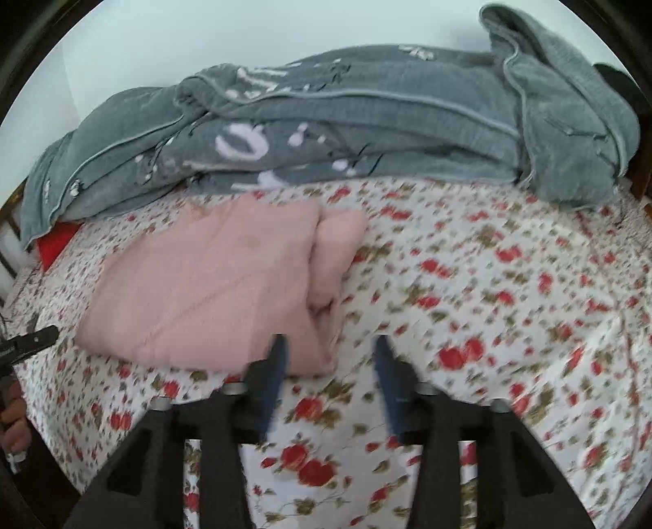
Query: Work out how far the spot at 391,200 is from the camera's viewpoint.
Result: 12.9 in.
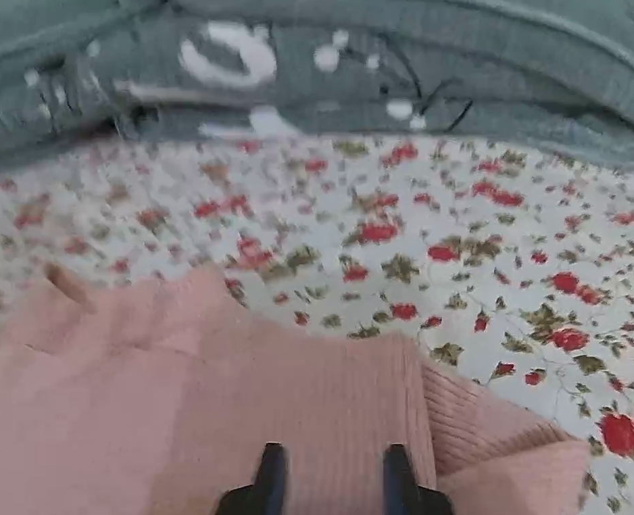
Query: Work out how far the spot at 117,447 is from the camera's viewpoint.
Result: 5.8 in.
